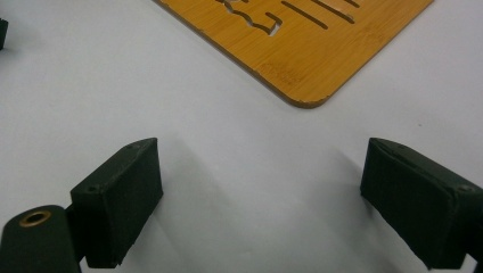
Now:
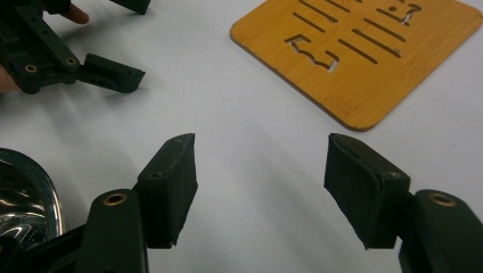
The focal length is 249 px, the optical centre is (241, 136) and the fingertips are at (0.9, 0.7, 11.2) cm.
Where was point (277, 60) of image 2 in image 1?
[203, 21]
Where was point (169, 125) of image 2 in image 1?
[41, 99]
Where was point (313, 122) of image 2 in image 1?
[246, 95]
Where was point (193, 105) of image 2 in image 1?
[82, 72]
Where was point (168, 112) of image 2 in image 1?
[42, 81]
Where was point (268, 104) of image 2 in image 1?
[187, 72]
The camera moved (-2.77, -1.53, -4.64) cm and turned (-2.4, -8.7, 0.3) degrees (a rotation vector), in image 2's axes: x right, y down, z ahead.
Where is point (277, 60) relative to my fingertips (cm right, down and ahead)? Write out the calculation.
Match in image 1: (203, 21)
Lens distortion: small
Corrected for the turn = (203, 21) rotated by (2.4, 8.7, -0.3) degrees = (240, 10)
Disparity in y = 10 - 60 = -50 px
Pixels from centre = 10 - 136 = -126 px
Depth = (focal length * move down - pixels from centre * move ahead) / disparity = (249 * (-1.53) - (-126) * (-4.64)) / (-50) = (-380.97 - 584.64) / (-50) = -965.61 / (-50) = 19.3 cm
Right of the camera = (x - centre x) * depth / focal length = (277 - 241) * 19.3 / 249 = 2.8 cm
Down from the camera = (y - centre y) * depth / focal length = (60 - 136) * 19.3 / 249 = -5.9 cm
From the fingertips = (right, down, depth) - fingertips = (2.8, -5.9, 19.3) - (0.9, 0.7, 11.2) = (1.9, -6.6, 8.1) cm
If I closed now, would that point be between the fingertips? no
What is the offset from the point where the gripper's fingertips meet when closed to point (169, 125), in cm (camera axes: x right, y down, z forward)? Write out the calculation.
Match in image 1: (41, 99)
Lens distortion: small
Corrected for the turn = (41, 99) rotated by (2.4, 8.7, -0.3) degrees = (96, 93)
Disparity in x = 96 - 169 = -73 px
Pixels from centre = 96 - 241 = -145 px
Depth = (focal length * move right - pixels from centre * move ahead) / disparity = (249 * (-2.77) - (-145) * (-4.64)) / (-73) = (-689.73 - 672.8) / (-73) = -1362.53 / (-73) = 18.7 cm
Right of the camera = (x - centre x) * depth / focal length = (169 - 241) * 18.7 / 249 = -5.4 cm
Down from the camera = (y - centre y) * depth / focal length = (125 - 136) * 18.7 / 249 = -0.8 cm
From the fingertips = (right, down, depth) - fingertips = (-5.4, -0.8, 18.7) - (0.9, 0.7, 11.2) = (-6.3, -1.5, 7.5) cm
If I closed now, would that point be between the fingertips? no
